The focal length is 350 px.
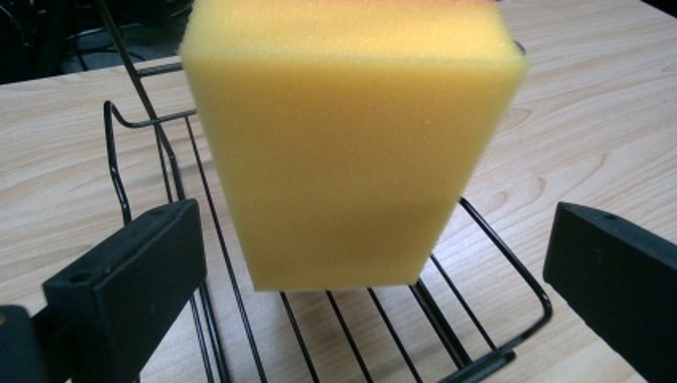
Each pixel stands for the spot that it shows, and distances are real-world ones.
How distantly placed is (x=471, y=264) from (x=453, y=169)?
12.8cm

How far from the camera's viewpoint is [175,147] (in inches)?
9.48

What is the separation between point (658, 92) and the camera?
31.4cm

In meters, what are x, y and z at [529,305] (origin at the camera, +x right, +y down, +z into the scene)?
(0.103, 0.062, 0.186)

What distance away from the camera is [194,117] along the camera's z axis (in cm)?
25.9

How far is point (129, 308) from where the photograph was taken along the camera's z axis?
0.062 metres

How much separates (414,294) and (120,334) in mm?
152

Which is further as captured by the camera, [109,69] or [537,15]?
[537,15]

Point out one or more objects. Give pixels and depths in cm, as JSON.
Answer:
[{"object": "sponge", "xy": [344, 144], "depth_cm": 8.2}]

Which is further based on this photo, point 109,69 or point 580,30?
point 580,30

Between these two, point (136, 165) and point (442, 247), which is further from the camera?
point (136, 165)

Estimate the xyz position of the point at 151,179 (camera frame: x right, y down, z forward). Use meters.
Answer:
(-0.120, -0.008, 0.223)

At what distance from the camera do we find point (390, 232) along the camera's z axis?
113 mm

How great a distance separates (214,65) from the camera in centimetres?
6.5

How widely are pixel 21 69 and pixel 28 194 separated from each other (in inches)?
49.54

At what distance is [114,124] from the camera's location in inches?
9.90

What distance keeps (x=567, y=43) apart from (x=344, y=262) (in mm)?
379

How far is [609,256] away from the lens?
2.82 inches
